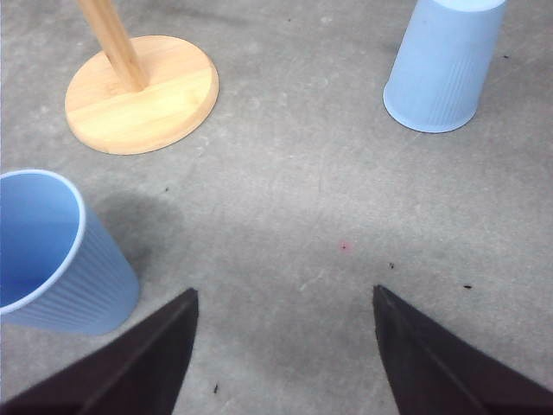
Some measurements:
The range from the camera to point (521, 149) is 33 centimeters.
Point (444, 63) lies at roughly 29 centimeters from the camera.
From the viewpoint of this photo, point (275, 190) is 33 centimeters away.
The estimated depth of point (151, 98) from the camera is 37 centimeters.
